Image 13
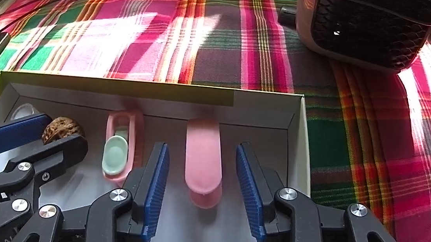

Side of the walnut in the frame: left.
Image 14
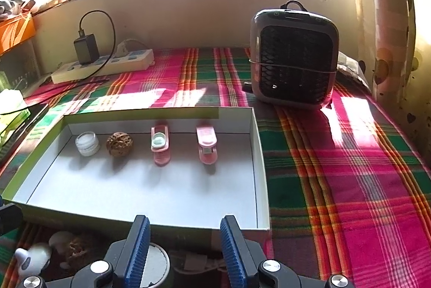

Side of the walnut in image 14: left.
